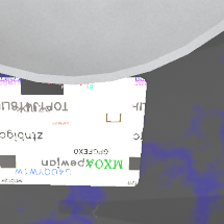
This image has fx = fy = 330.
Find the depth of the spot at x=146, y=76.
14.6 cm
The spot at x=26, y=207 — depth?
16.2 cm
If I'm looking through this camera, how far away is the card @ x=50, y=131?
14.9 cm
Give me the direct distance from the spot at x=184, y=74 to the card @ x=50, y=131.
6.4 cm
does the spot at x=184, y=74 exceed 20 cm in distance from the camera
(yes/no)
no
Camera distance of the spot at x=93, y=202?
16.5 cm
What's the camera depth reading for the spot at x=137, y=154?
15.7 cm
